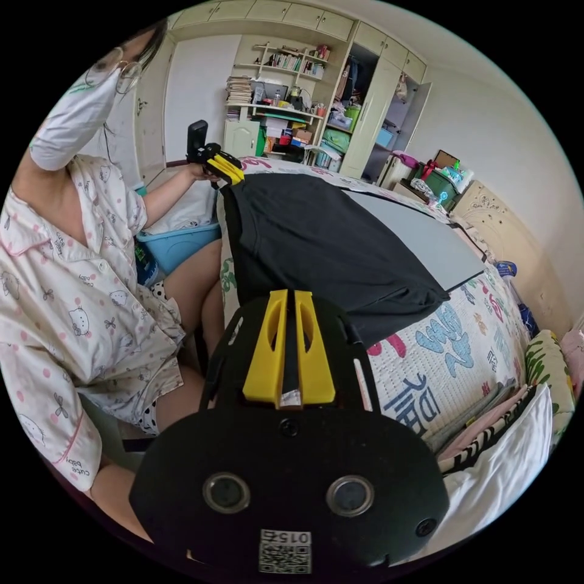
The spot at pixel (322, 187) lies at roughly 53.2 cm from the camera.
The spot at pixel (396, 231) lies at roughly 51.0 cm from the camera.
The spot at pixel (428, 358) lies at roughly 26.3 cm from the camera.
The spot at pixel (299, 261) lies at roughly 28.4 cm from the camera.
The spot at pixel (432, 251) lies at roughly 52.3 cm from the camera.
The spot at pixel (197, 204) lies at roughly 74.4 cm from the camera.
